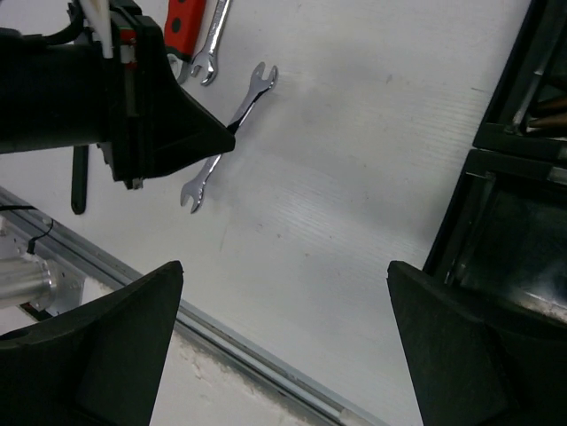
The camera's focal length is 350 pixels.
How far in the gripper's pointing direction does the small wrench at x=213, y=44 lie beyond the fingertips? ~10.2 inches.
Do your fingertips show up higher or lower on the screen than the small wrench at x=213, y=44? Lower.
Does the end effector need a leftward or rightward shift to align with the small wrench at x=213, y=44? Left.
